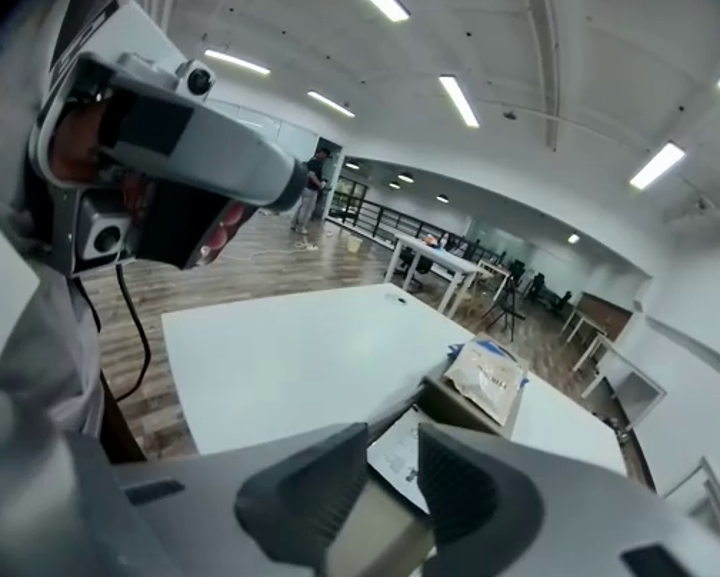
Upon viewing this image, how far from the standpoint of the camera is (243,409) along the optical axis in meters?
0.20

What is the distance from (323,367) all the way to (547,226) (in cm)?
648.3

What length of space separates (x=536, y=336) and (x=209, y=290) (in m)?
4.74

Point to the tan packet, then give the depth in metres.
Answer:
(490, 374), 0.219 metres

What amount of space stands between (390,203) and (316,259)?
3722 mm

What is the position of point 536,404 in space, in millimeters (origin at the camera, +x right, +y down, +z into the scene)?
(349, 227, 305)

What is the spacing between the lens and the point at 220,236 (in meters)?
0.12

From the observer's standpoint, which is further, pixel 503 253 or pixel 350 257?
pixel 503 253

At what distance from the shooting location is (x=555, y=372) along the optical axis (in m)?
2.06

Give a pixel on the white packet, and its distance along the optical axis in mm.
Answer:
(396, 460), 163 mm

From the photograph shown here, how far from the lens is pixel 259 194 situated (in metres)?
0.09

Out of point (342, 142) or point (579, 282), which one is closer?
point (579, 282)

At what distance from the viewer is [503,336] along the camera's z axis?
2589 mm

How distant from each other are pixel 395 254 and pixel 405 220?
361.3 centimetres

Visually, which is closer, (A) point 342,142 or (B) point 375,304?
(B) point 375,304

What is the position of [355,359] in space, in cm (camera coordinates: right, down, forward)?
(-0.9, 10.8, 31.9)

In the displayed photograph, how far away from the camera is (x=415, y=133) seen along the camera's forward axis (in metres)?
4.60

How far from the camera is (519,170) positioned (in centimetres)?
332.0

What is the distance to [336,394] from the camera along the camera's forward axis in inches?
9.75
